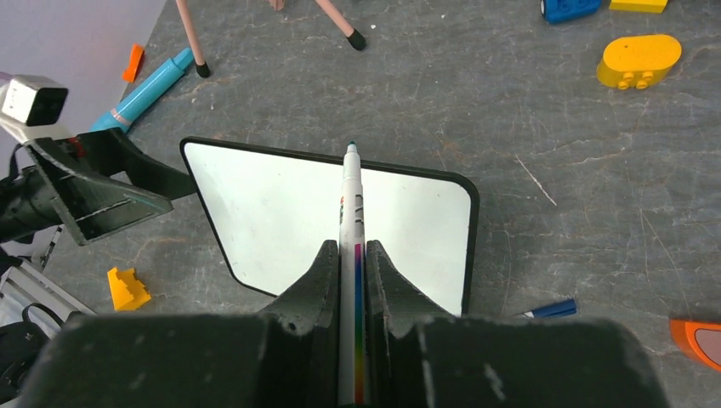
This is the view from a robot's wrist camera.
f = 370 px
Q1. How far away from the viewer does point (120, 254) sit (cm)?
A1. 59.8 cm.

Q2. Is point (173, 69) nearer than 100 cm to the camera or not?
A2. Yes.

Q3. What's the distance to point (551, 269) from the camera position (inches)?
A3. 14.7 in.

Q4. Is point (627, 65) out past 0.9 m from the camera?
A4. No.

